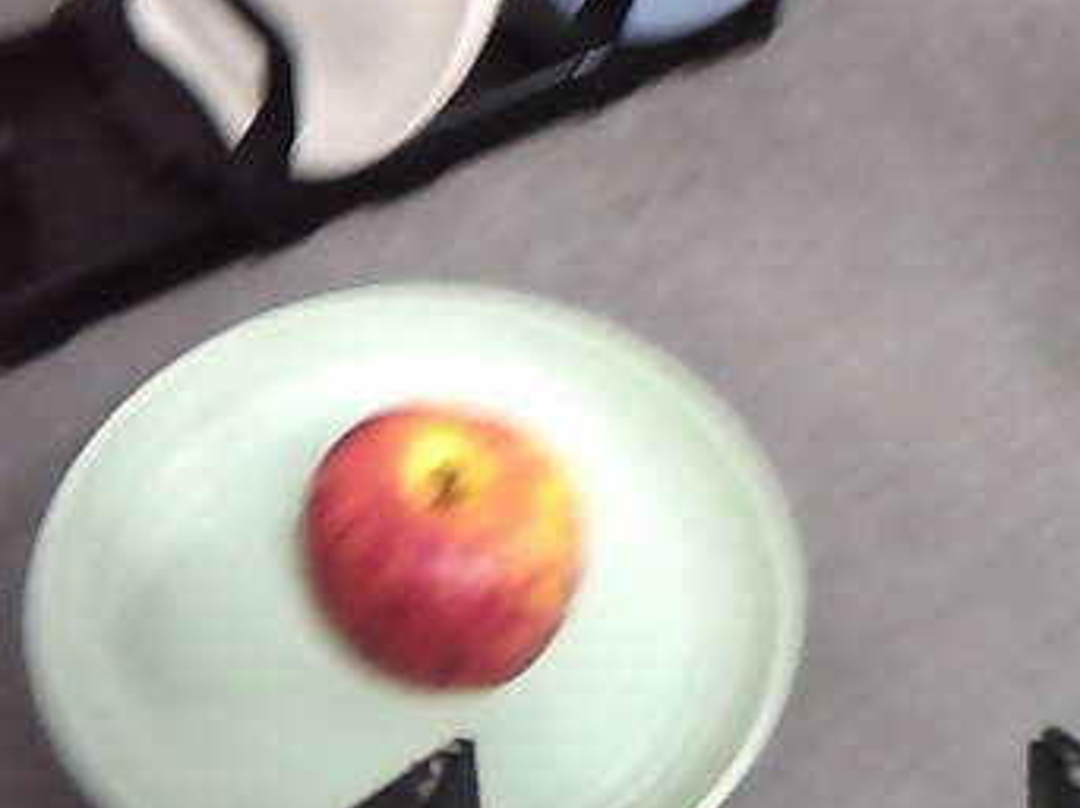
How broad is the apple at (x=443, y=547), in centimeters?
About 7.1 cm, judging by the image.

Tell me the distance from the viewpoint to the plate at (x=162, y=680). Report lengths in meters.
The depth is 0.381 m.

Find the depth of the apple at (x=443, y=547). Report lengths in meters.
Somewhere near 0.349 m.

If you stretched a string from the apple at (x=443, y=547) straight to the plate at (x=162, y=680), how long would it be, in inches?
My estimate is 3.7 in.

